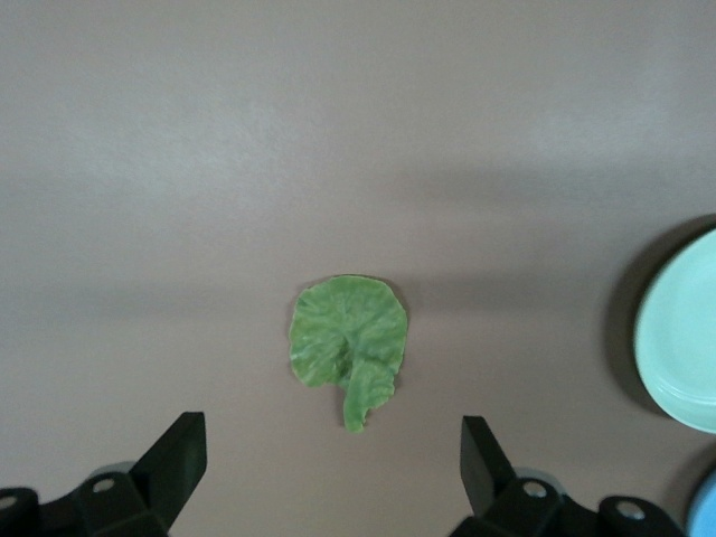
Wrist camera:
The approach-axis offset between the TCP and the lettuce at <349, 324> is 9 in.
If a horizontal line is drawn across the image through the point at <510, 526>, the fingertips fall above it.
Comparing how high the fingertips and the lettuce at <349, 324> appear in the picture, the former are lower.
